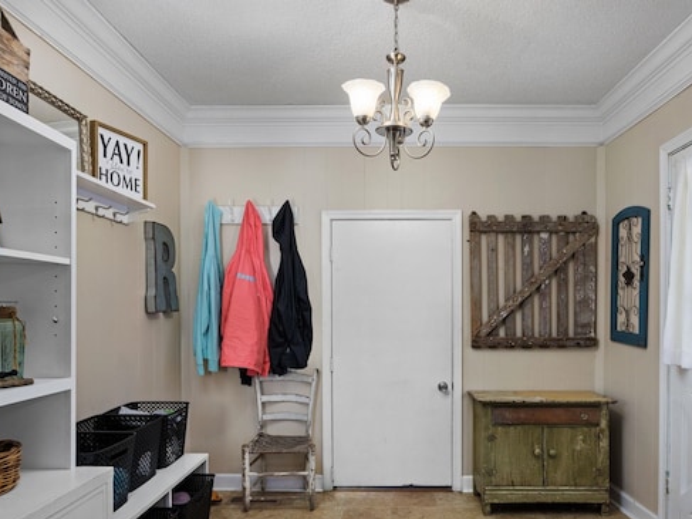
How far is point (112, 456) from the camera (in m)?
2.07
